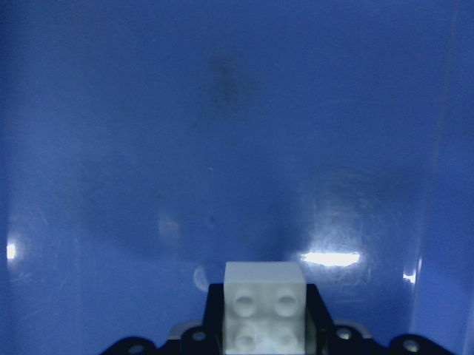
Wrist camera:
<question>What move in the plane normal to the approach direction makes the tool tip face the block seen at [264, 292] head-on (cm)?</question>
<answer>0.3 cm left, 1.6 cm up.</answer>
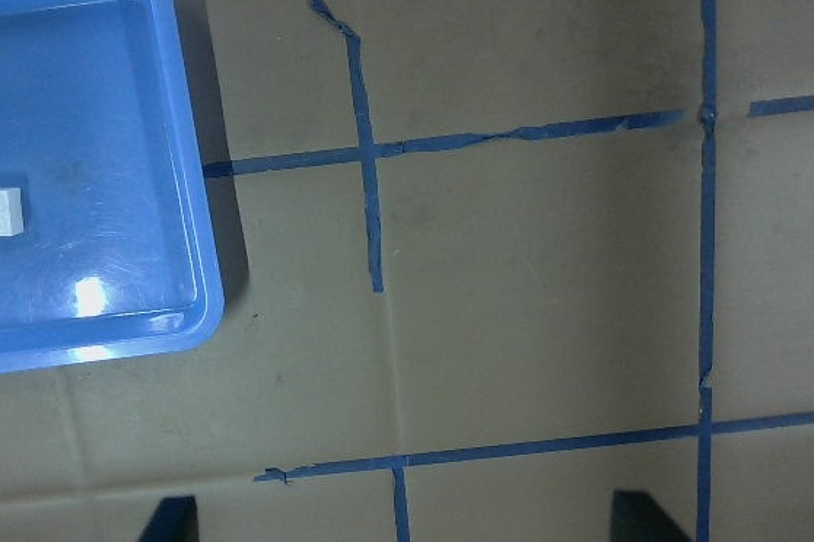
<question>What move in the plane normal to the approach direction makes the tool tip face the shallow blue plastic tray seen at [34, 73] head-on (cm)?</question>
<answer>22.8 cm left, 15.9 cm up.</answer>
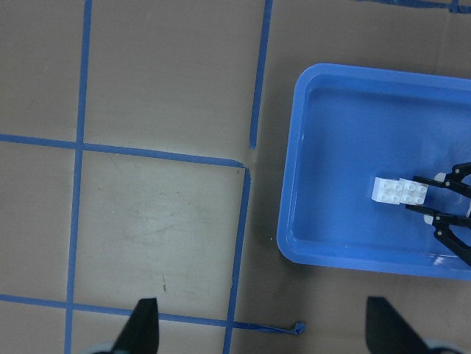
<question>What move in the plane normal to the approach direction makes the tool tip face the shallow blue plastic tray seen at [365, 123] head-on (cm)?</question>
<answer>16.5 cm right, 10.0 cm up.</answer>
